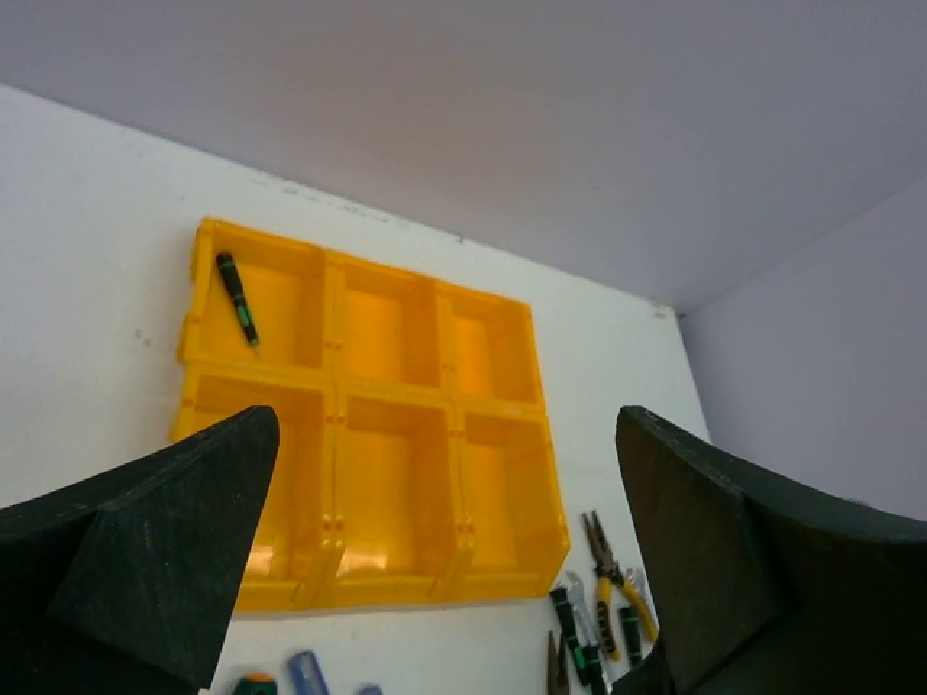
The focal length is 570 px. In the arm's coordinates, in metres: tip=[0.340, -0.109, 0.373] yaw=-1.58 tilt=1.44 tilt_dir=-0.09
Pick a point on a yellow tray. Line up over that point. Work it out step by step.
Yellow tray: pixel (413, 493)
Where the gripper would land: (195, 591)
Gap right in the picture ≈ 0.177 m
Gap up in the picture ≈ 0.105 m
Picture right, in the arm's axes = (cos(yaw), sin(yaw)) = (cos(-1.58), sin(-1.58)) = (-0.009, -1.000)
Picture up, in the arm's axes = (-sin(yaw), cos(yaw)) = (1.000, -0.009)
Move = gap right × picture right + gap up × picture up = 0.177 × (-0.009, -1.000) + 0.105 × (1.000, -0.009) = (0.103, -0.178) m
New position = tip + move = (0.340, -0.109) + (0.103, -0.178) = (0.443, -0.287) m
Distance to move = √(0.103² + (-0.178)²) = 0.206 m
Already lined up (within 0.02 m)? 0.206 ≥ 0.02, so no
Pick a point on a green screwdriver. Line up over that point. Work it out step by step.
Green screwdriver: pixel (229, 275)
Where the gripper would land: (195, 591)
Gap right in the picture ≈ -0.036 m (measured in the arm's xy plane; from this camera angle, the point appears right of the landing spot)
Gap up in the picture ≈ 0.269 m
Picture right, in the arm's axes = (cos(yaw), sin(yaw)) = (cos(-1.58), sin(-1.58)) = (-0.009, -1.000)
Picture up, in the arm's axes = (-sin(yaw), cos(yaw)) = (1.000, -0.009)
Move = gap right × picture right + gap up × picture up = -0.036 × (-0.009, -1.000) + 0.269 × (1.000, -0.009) = (0.269, 0.034) m
New position = tip + move = (0.340, -0.109) + (0.269, 0.034) = (0.609, -0.075) m
Distance to move = √(0.269² + 0.034²) = 0.271 m
Already lined up (within 0.02 m)? 0.271 ≥ 0.02, so no
